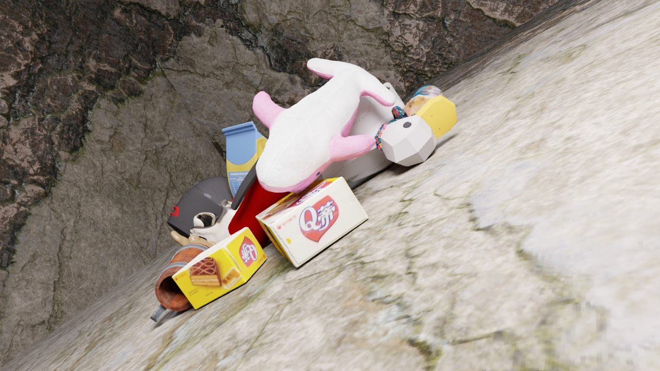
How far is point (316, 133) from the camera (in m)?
0.623
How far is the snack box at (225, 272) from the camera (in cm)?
70.0
